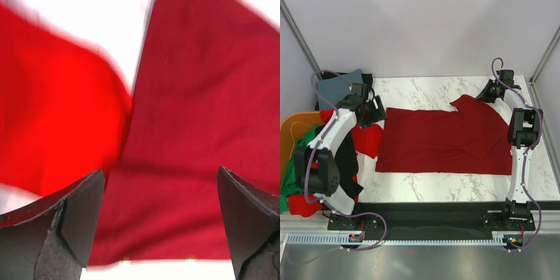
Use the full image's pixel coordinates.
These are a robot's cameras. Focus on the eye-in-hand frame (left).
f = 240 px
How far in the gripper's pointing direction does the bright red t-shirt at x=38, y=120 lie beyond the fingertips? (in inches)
Around 3 inches
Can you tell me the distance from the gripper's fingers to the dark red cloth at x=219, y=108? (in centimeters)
Around 16 centimeters
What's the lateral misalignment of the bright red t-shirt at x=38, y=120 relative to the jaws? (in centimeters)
Left by 12 centimeters
